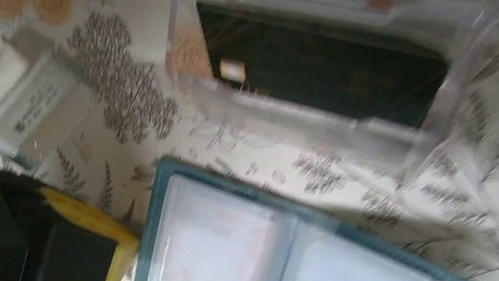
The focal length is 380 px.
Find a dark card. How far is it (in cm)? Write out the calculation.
Pixel: (351, 73)
Opposite edges: (206, 42), (436, 90)
Size in the image = √((436 - 206)² + (90 - 42)²) = 235 px
Real size ≈ 8.5 cm
Distance from the camera = focal length × real size / size in the image = 380 × 8.5 / 235 = 13.7 cm
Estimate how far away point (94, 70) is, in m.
0.214
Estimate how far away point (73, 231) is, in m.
0.157
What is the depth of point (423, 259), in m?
0.162
